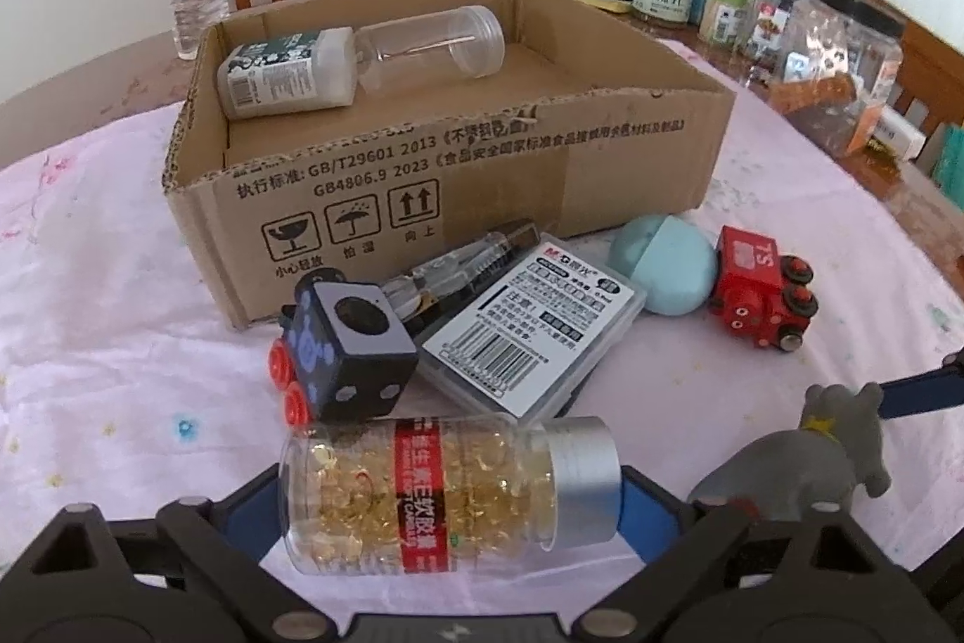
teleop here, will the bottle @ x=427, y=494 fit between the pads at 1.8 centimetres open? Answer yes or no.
No

